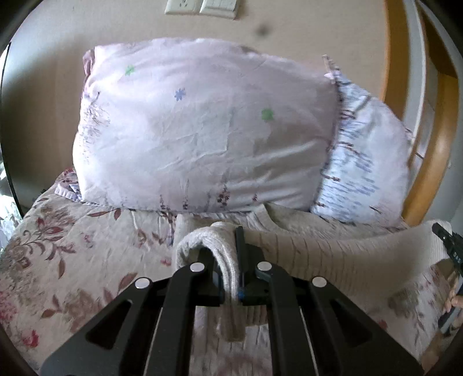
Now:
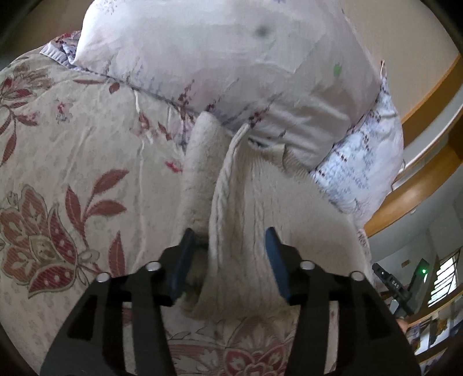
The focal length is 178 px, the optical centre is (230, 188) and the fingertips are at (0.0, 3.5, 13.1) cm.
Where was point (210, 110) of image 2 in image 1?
[187, 208]
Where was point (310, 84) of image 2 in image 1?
[247, 148]
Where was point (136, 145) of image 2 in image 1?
[139, 254]
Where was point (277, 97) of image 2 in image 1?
[227, 175]
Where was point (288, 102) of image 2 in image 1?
[239, 173]
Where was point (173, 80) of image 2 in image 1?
[149, 199]
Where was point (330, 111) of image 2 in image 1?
[286, 154]
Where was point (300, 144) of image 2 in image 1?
[277, 196]
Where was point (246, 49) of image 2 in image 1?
[179, 156]
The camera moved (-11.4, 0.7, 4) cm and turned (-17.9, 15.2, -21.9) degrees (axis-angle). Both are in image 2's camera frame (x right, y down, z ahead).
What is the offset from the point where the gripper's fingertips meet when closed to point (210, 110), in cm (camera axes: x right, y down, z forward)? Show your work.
Same point in image 1: (187, 208)
Lens distortion: small
Without the rotation = (187, 208) rotated by (17.9, -15.2, 21.9) degrees = (137, 122)
Parallax in x = 137 - 210 = -73 px
Pixels from centre = 137 - 230 = -93 px
Depth = (focal length · move right - pixels from centre · move ahead) / parallax = (178 · (-11.4) - (-93) · 4) / (-73) = (-2029.2 - (-372)) / (-73) = -1657.2 / (-73) = 22.7 cm
Right of the camera ≈ -2.7 cm
Down from the camera ≈ -10.8 cm
From the fingertips = (right, down, depth) - fingertips = (-2.7, -10.8, 22.7) - (0.0, 3.5, 13.1) = (-2.7, -14.3, 9.6) cm
Is that point where the fingertips would close? no
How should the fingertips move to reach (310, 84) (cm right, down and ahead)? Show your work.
Same point in image 1: (247, 148)
Lens distortion: too large to triangulate
Depth by eye ≈ 19.9 cm
Right of the camera ≈ 11.1 cm
Down from the camera ≈ -14.6 cm
From the fingertips = (right, down, depth) - fingertips = (11.1, -14.6, 19.9) - (0.0, 3.5, 13.1) = (11.1, -18.1, 6.8) cm
Is that point where the fingertips would close? no
